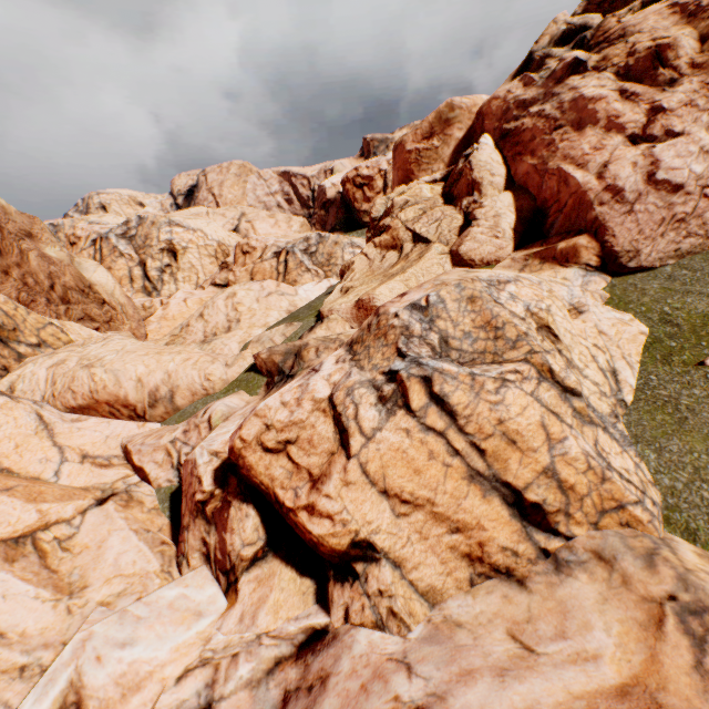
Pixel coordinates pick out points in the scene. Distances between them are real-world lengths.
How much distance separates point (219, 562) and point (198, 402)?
5178mm

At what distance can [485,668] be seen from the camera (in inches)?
137

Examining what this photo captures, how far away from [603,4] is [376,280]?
12.3 metres

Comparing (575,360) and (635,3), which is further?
(635,3)

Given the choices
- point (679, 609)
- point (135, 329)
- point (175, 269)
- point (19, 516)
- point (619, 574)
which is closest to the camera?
point (679, 609)

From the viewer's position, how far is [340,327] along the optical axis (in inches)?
393

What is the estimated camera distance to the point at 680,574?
3916 mm

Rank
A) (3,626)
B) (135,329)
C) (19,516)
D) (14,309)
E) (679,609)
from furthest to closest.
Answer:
(135,329) > (14,309) > (19,516) > (3,626) > (679,609)

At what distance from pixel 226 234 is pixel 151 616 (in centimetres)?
4792

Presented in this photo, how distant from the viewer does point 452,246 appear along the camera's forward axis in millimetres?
10227

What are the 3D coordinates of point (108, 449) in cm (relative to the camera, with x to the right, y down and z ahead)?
(-634, 244, 912)

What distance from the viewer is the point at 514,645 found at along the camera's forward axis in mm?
3785

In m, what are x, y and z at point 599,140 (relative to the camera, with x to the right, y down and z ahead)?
(5.81, -5.08, 8.40)

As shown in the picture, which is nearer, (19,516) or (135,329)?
(19,516)

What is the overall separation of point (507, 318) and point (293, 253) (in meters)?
26.1

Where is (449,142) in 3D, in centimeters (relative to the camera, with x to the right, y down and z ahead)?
(357, -799, 1334)

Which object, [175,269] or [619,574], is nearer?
[619,574]

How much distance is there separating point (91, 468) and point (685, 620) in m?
11.0

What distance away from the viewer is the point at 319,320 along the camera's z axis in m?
10.6

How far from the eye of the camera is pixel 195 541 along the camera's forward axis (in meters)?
6.13

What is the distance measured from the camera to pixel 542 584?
14.5 feet

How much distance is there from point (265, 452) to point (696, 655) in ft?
16.8

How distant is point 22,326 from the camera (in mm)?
12586
